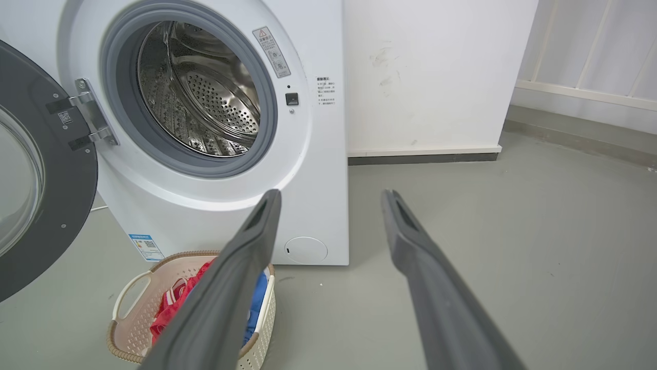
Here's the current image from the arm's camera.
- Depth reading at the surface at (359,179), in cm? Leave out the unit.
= 109.5
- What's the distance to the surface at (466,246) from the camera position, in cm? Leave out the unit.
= 75.5
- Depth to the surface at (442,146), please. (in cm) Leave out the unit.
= 111.3
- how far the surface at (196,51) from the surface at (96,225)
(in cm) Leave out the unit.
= 78.8
